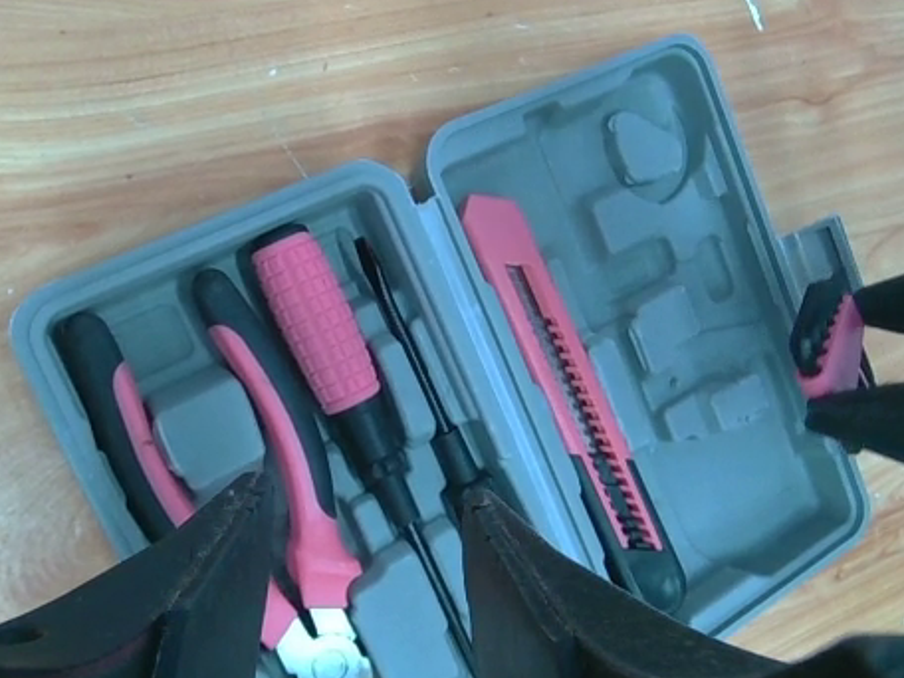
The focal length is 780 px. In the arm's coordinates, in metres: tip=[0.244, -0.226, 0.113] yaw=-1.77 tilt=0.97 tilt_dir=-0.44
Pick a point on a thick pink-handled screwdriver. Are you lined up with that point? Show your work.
Thick pink-handled screwdriver: at (306, 300)
Going straight down, the gripper lands at: (279, 483)
Offset right in the picture ≈ 0.006 m
Offset up in the picture ≈ 0.053 m
Picture right, in the arm's axes = (cos(yaw), sin(yaw)) = (cos(-1.77), sin(-1.77)) = (-0.198, -0.980)
Picture up, in the arm's axes = (-sin(yaw), cos(yaw)) = (0.980, -0.198)
Move = offset right × picture right + offset up × picture up = 0.006 × (-0.198, -0.980) + 0.053 × (0.980, -0.198) = (0.051, -0.016) m
Target = tip + move = (0.244, -0.226) + (0.051, -0.016) = (0.295, -0.242) m
Length of the move = √(0.051² + (-0.016)²) = 0.053 m
Lined up (within 0.02 m)? 0.053 ≥ 0.02, so no
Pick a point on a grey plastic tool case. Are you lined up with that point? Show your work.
Grey plastic tool case: at (623, 165)
Going straight down, the gripper lands at: (279, 483)
Offset right in the picture ≈ 0.122 m
Offset up in the picture ≈ 0.113 m
Picture right, in the arm's axes = (cos(yaw), sin(yaw)) = (cos(-1.77), sin(-1.77)) = (-0.198, -0.980)
Picture up, in the arm's axes = (-sin(yaw), cos(yaw)) = (0.980, -0.198)
Move = offset right × picture right + offset up × picture up = 0.122 × (-0.198, -0.980) + 0.113 × (0.980, -0.198) = (0.087, -0.142) m
Target = tip + move = (0.244, -0.226) + (0.087, -0.142) = (0.331, -0.368) m
Length of the move = √(0.087² + (-0.142)²) = 0.167 m
Lined up (within 0.02 m)? 0.167 ≥ 0.02, so no
